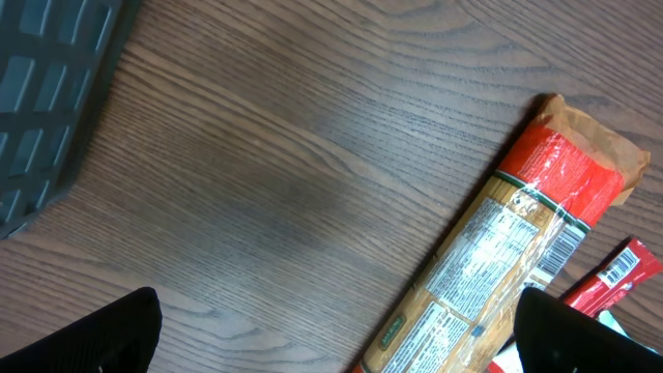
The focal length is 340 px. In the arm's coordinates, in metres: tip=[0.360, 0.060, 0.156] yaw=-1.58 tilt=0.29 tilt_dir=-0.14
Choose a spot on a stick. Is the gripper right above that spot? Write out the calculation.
Stick: pixel (615, 275)
Going straight down, the gripper lands at: (323, 196)
Gap right in the picture ≈ 0.233 m
Gap up in the picture ≈ -0.062 m
Picture right, in the arm's axes = (cos(yaw), sin(yaw)) = (cos(-1.58), sin(-1.58)) = (-0.009, -1.000)
Picture up, in the arm's axes = (-sin(yaw), cos(yaw)) = (1.000, -0.009)
Move = gap right × picture right + gap up × picture up = 0.233 × (-0.009, -1.000) + (-0.062) × (1.000, -0.009) = (-0.064, -0.232) m
Target = tip + move = (0.360, 0.060) + (-0.064, -0.232) = (0.296, -0.172) m
Distance to move = √((-0.064)² + (-0.232)²) = 0.241 m
Lined up (within 0.02 m)? 0.241 ≥ 0.02, so no
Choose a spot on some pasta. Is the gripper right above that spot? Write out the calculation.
Pasta: pixel (497, 249)
Going straight down, the gripper lands at: (323, 196)
Gap right in the picture ≈ 0.121 m
Gap up in the picture ≈ -0.031 m
Picture right, in the arm's axes = (cos(yaw), sin(yaw)) = (cos(-1.58), sin(-1.58)) = (-0.009, -1.000)
Picture up, in the arm's axes = (-sin(yaw), cos(yaw)) = (1.000, -0.009)
Move = gap right × picture right + gap up × picture up = 0.121 × (-0.009, -1.000) + (-0.031) × (1.000, -0.009) = (-0.032, -0.121) m
Target = tip + move = (0.360, 0.060) + (-0.032, -0.121) = (0.328, -0.061) m
Distance to move = √((-0.032)² + (-0.121)²) = 0.125 m
Lined up (within 0.02 m)? 0.125 ≥ 0.02, so no
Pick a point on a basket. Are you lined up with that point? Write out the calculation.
Basket: pixel (41, 93)
Going straight down, the gripper lands at: (323, 196)
Gap right in the picture ≈ -0.139 m
Gap up in the picture ≈ 0.067 m
Picture right, in the arm's axes = (cos(yaw), sin(yaw)) = (cos(-1.58), sin(-1.58)) = (-0.009, -1.000)
Picture up, in the arm's axes = (-sin(yaw), cos(yaw)) = (1.000, -0.009)
Move = gap right × picture right + gap up × picture up = -0.139 × (-0.009, -1.000) + 0.067 × (1.000, -0.009) = (0.068, 0.138) m
Target = tip + move = (0.360, 0.060) + (0.068, 0.138) = (0.428, 0.198) m
Distance to move = √(0.068² + 0.138²) = 0.154 m
Lined up (within 0.02 m)? 0.154 ≥ 0.02, so no
